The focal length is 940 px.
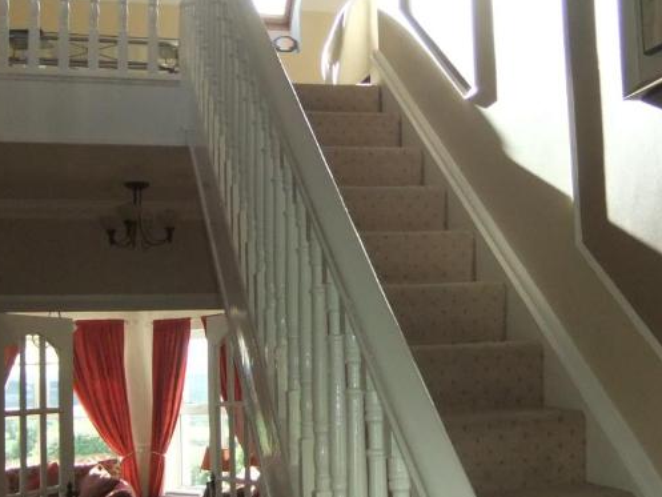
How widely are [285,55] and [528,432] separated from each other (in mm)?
5495

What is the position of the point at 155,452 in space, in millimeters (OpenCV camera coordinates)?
(-1907, 2219, 10243)

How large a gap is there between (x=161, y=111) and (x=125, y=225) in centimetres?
135

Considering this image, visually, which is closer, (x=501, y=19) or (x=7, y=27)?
(x=501, y=19)

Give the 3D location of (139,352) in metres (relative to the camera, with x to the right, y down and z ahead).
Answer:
(-2.13, 1.16, 10.54)

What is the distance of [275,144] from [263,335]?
19.1 inches

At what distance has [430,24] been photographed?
3674 mm

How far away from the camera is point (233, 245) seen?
2.72 m

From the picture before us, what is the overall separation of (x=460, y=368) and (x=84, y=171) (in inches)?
89.8

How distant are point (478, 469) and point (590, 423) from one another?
322mm

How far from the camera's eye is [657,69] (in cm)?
211

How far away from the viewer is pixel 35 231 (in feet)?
16.3

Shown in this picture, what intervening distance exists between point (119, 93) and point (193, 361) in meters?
7.11

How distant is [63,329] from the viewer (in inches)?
218

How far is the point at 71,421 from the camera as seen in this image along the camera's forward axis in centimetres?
541

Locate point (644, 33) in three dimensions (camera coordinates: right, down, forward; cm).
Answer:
(72, -49, 218)

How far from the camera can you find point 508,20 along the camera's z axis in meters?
2.99

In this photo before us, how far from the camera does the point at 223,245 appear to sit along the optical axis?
2.93 m

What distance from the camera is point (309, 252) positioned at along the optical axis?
1762mm

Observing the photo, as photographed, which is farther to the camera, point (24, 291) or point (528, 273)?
point (24, 291)

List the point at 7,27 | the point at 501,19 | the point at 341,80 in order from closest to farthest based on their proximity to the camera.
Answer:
the point at 501,19 → the point at 7,27 → the point at 341,80

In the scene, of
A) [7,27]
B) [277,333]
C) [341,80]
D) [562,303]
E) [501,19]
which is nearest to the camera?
[277,333]

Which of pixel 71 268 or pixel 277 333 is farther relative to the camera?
pixel 71 268
